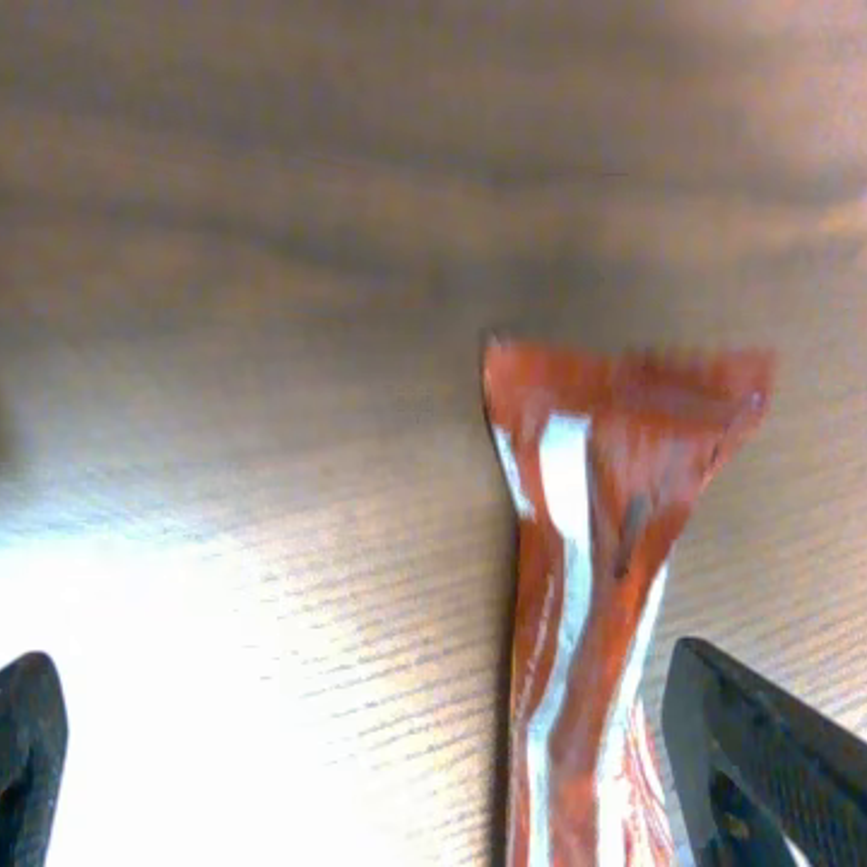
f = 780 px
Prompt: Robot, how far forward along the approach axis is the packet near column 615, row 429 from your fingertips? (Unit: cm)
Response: around 8.8 centimeters

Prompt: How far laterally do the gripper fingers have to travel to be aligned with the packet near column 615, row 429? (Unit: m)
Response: right: 0.059 meters

